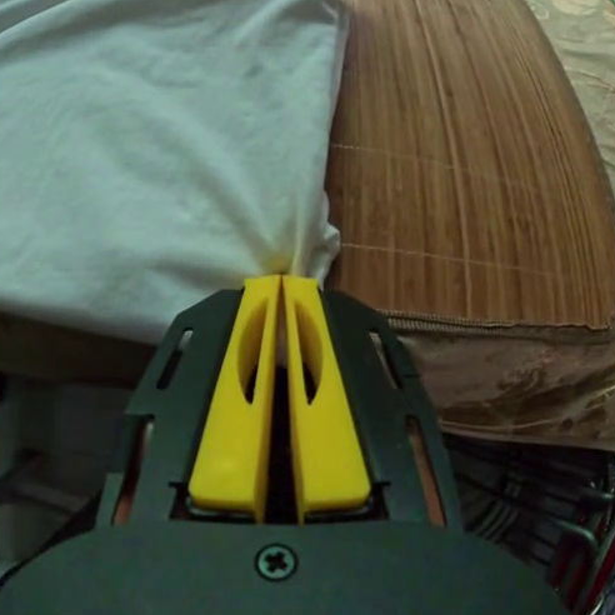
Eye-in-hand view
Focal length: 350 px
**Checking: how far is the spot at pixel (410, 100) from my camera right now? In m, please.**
0.22 m.

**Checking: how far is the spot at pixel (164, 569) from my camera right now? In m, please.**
0.04 m.

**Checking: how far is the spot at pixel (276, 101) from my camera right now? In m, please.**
0.20 m.

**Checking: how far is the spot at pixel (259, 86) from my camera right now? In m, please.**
0.20 m.

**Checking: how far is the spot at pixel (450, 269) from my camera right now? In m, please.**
0.20 m.

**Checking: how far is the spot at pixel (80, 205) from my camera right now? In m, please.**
0.16 m.

